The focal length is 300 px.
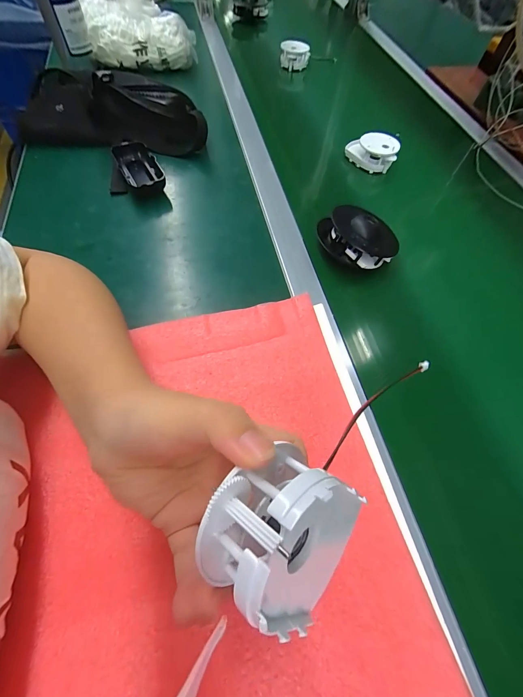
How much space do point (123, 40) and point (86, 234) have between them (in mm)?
519

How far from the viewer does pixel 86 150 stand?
48.6cm

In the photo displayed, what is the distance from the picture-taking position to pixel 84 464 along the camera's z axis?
0.25 meters

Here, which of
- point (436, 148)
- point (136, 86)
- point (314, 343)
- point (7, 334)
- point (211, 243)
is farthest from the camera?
point (436, 148)

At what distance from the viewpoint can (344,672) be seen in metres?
0.20

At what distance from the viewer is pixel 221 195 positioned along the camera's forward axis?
46.1cm

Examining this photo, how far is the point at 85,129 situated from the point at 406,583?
2.314ft

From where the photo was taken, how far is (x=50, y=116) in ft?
1.63

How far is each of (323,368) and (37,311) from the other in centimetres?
25.0

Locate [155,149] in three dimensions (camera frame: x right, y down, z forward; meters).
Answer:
(-0.175, -0.327, 0.496)

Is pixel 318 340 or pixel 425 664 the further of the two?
pixel 318 340

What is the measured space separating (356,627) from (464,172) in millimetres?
893

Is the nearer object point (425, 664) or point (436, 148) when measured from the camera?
point (425, 664)

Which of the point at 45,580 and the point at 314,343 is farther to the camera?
the point at 314,343

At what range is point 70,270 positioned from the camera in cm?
27.1

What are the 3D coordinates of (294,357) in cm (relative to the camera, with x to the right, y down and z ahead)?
(3.4, 0.9, 30.3)

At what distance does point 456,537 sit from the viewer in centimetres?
109.4

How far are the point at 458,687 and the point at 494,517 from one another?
1206 millimetres

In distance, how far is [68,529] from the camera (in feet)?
0.76

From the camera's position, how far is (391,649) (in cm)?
20.2

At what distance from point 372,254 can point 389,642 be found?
13.85 inches

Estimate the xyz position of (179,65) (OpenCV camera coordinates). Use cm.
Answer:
(-17.7, -61.2, 65.2)

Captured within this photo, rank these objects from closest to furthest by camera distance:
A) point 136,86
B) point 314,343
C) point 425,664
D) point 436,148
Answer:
point 425,664
point 314,343
point 136,86
point 436,148
